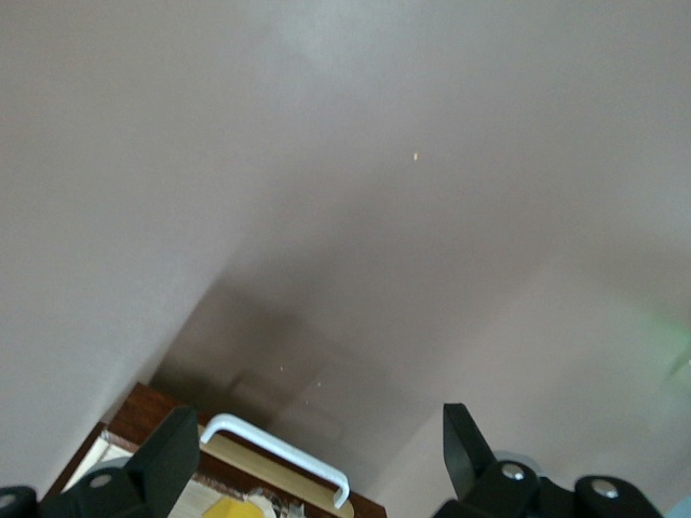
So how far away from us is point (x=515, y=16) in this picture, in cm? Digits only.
42.4
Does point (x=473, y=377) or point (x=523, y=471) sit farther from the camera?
point (x=473, y=377)
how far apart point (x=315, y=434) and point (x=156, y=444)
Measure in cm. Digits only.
49.2
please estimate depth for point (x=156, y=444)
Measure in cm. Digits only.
12.2
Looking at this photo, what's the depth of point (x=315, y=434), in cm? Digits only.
57.7
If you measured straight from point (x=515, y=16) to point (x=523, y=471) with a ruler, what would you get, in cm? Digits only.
45.9
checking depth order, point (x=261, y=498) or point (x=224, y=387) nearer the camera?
point (x=261, y=498)
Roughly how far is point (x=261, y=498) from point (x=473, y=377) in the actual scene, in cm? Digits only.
31.3
